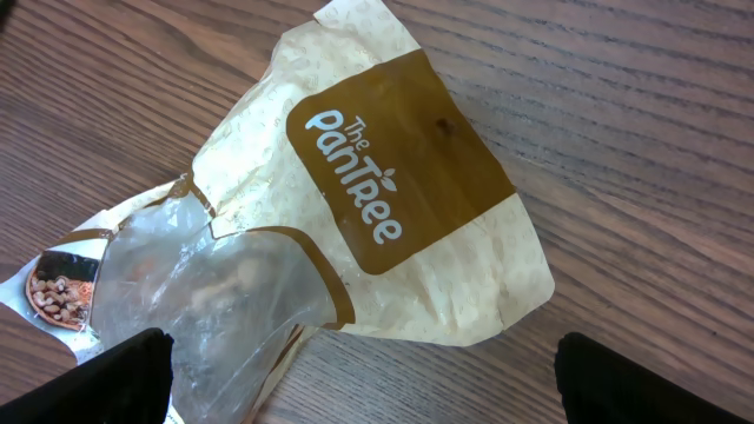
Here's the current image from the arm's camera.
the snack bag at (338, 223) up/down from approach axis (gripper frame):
up 0.6 in
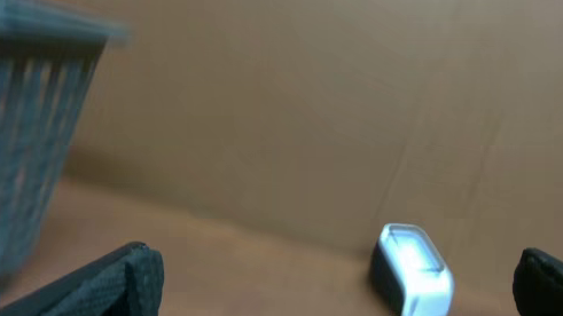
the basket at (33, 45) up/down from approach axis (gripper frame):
up 0.6 in
